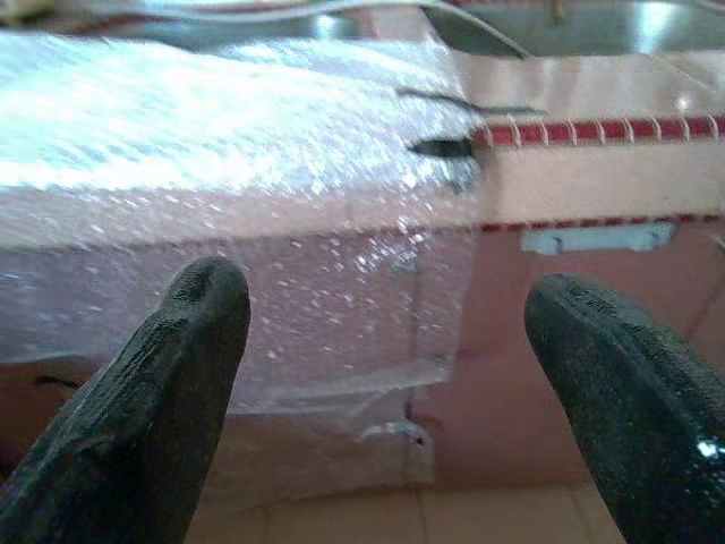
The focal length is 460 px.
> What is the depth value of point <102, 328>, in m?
0.421 meters
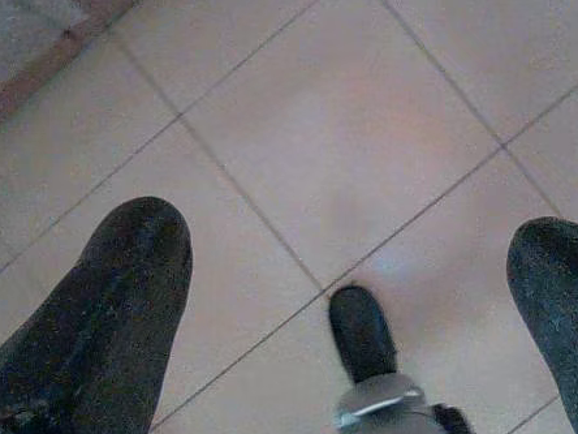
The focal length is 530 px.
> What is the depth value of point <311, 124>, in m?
0.672 meters
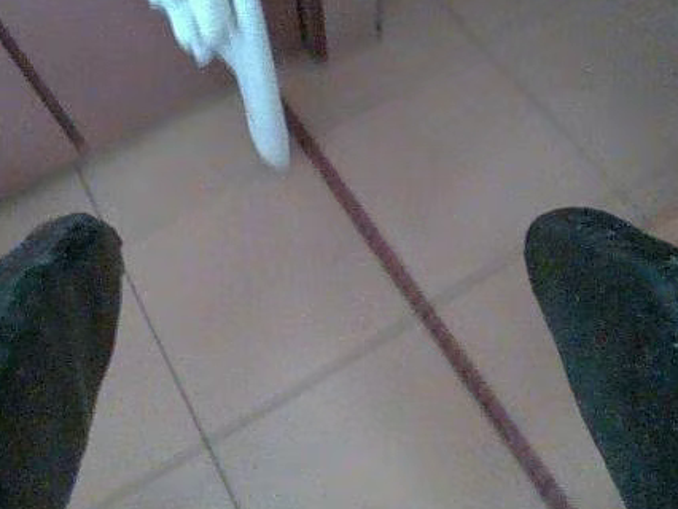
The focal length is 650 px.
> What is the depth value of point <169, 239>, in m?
0.849 meters
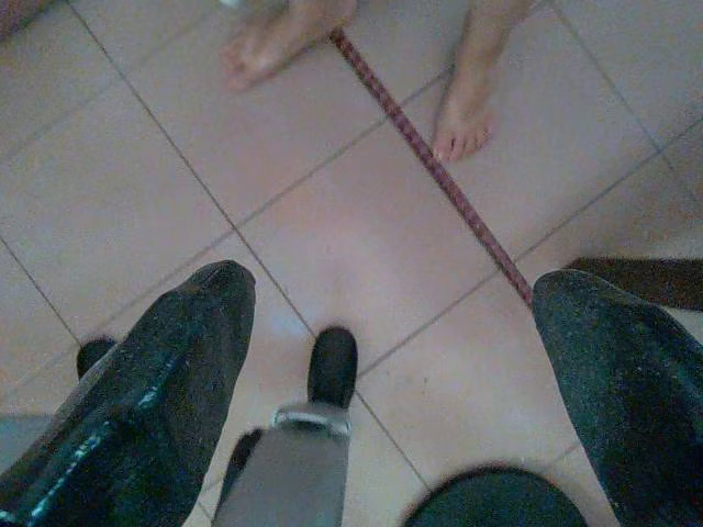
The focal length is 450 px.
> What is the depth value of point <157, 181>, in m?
0.672 meters
